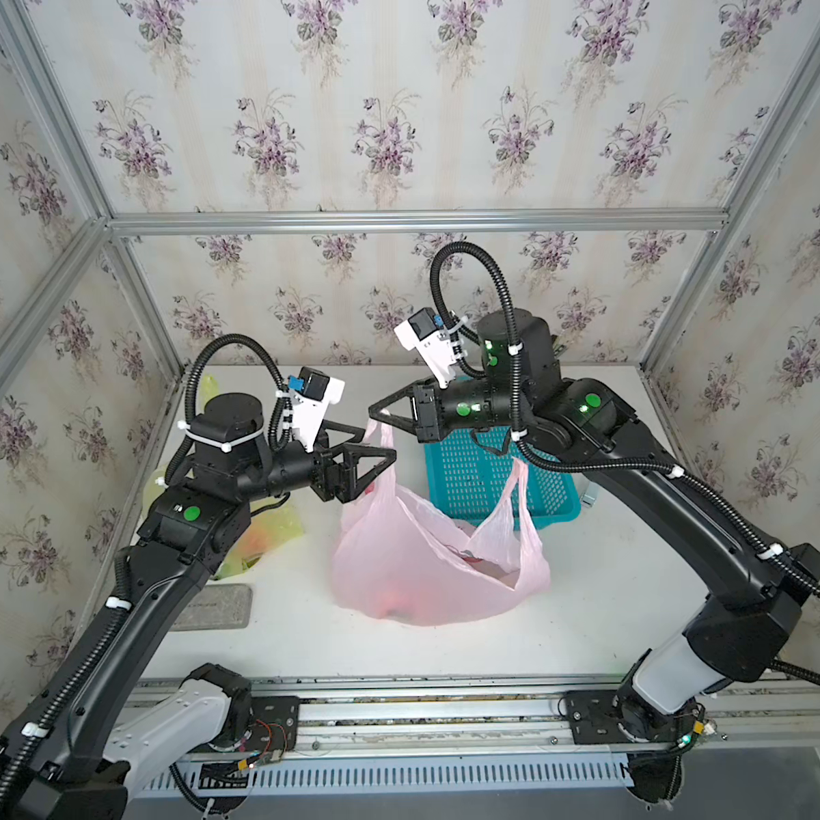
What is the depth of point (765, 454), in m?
0.914
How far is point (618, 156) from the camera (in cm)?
91.0
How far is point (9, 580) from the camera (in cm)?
74.0
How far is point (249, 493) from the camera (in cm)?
54.5
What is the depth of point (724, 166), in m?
0.910
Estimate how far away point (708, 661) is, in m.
0.485
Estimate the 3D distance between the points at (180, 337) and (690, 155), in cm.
112.0
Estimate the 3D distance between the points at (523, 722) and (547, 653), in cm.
11.3
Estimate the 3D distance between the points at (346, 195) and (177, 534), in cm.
72.1
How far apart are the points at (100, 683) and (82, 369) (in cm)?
68.3
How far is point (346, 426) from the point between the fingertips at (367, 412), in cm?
5.1
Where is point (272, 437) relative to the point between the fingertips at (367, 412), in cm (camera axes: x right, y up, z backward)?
-9.8, -2.8, 7.6
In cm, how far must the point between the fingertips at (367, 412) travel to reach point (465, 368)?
13.3
